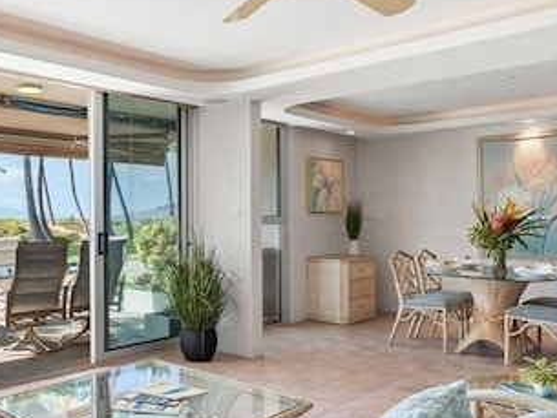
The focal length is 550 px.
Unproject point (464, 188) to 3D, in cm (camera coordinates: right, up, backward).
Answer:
(209, 23, -706)

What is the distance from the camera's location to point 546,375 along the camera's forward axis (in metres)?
2.60

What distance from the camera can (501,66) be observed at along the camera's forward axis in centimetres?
423

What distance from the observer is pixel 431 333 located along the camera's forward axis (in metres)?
6.26

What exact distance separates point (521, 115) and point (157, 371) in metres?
5.08

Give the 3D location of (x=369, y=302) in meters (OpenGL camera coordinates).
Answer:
(1.03, -1.12, -7.00)

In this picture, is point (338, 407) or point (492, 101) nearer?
point (338, 407)

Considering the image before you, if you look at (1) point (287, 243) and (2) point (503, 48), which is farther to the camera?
(1) point (287, 243)

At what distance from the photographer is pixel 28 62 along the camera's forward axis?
3437mm

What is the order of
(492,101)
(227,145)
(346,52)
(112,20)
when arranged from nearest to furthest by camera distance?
(112,20)
(346,52)
(227,145)
(492,101)

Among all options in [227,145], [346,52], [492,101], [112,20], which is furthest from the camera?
[492,101]

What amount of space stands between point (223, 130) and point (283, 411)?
320 centimetres

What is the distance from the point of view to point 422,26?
380 cm

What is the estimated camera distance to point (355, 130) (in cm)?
691

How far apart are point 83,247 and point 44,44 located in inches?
84.1

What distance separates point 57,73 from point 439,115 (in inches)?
180

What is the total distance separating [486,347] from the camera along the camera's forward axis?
227 inches

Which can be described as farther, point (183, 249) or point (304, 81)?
point (183, 249)

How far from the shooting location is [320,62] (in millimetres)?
4224

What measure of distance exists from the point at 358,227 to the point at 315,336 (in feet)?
5.70

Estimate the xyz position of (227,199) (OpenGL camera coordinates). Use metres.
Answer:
(-0.49, 0.08, -5.09)

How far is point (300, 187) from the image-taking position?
681 centimetres

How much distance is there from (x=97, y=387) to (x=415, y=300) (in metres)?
3.74
